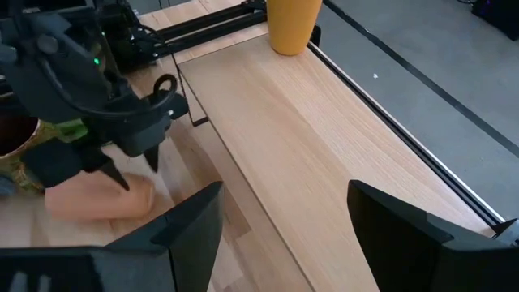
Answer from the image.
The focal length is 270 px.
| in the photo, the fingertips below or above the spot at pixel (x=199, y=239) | above |
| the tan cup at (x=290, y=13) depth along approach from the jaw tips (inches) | 12.4 |
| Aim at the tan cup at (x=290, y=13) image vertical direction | up |
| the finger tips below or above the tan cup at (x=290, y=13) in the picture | below |
